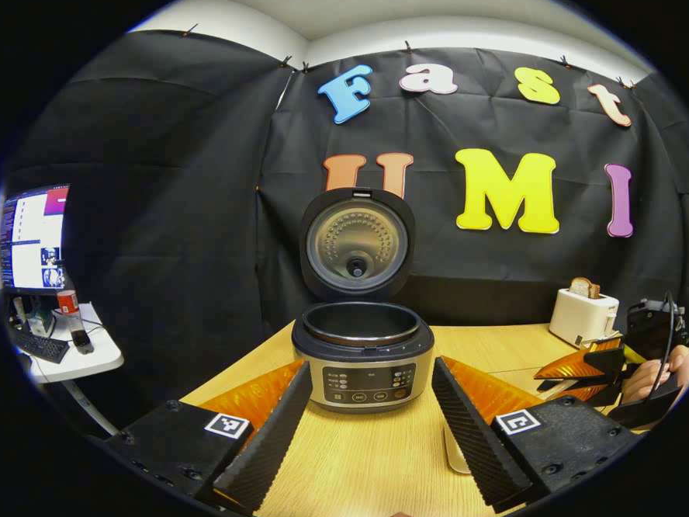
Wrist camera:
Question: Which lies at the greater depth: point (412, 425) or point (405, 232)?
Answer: Point (405, 232)

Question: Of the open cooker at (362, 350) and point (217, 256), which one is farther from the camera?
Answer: Point (217, 256)

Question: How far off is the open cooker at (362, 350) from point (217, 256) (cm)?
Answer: 70.1 centimetres

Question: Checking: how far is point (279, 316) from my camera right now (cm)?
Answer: 88.4 centimetres

